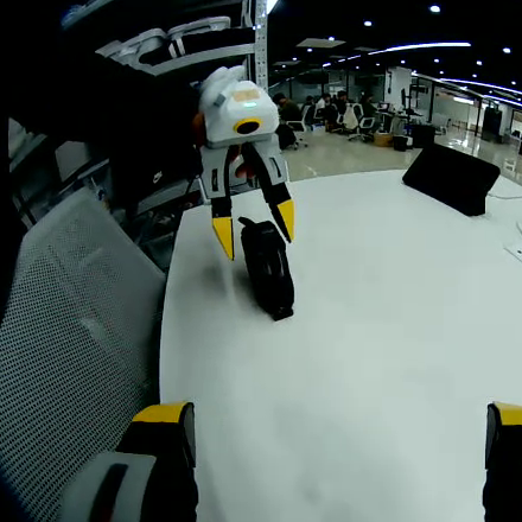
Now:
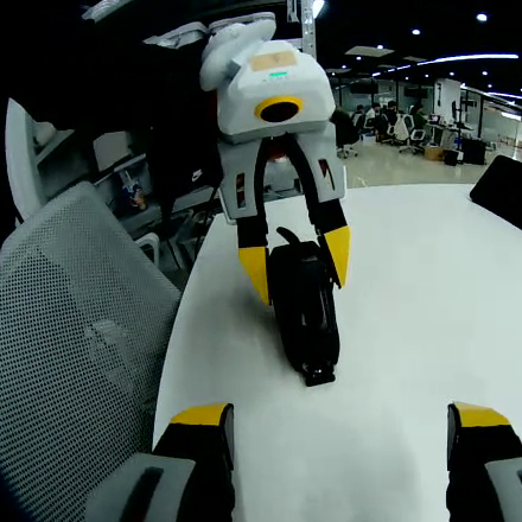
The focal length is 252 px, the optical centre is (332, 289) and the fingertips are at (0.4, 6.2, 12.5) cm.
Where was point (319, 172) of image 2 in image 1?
[270, 165]
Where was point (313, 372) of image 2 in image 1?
[278, 309]
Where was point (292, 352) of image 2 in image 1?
[261, 296]
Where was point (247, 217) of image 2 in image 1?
[219, 197]
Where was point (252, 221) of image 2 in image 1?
[222, 200]
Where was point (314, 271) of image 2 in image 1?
[272, 238]
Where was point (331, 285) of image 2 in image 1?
[284, 245]
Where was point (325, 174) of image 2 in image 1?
[274, 167]
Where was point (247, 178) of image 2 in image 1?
[219, 171]
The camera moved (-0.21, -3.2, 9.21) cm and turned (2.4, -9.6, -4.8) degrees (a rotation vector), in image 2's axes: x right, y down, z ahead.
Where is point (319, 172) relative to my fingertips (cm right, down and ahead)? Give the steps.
In image 1: (270, 165)
Lens distortion: too large to triangulate
Depth ≈ 17.3 cm
Right of the camera ≈ -0.9 cm
Down from the camera ≈ -8.7 cm
From the fingertips = (right, down, depth) - fingertips = (-0.9, -8.7, 17.3) - (0.4, 6.2, 12.5) = (-1.3, -14.9, 4.8) cm
Between the fingers? no
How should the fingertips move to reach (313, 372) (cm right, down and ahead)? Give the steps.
In image 1: (278, 309)
Lens distortion: small
Corrected for the turn = (278, 309) rotated by (-2.4, 9.6, 4.8) degrees = (319, 316)
Parallax in y = 316 - 372 = -56 px
Pixels from centre = 316 - 289 = 27 px
Depth = (focal length * move down - pixels from centre * move ahead) / parallax = (252 * (-3.2) - 27 * 9.21) / (-56) = (-806.4 - 248.67) / (-56) = -1055.07 / (-56) = 18.8 cm
Right of the camera ≈ -1.5 cm
Down from the camera ≈ 6.5 cm
From the fingertips = (right, down, depth) - fingertips = (-1.5, 6.5, 18.8) - (0.4, 6.2, 12.5) = (-1.9, 0.3, 6.3) cm
Between the fingers? no
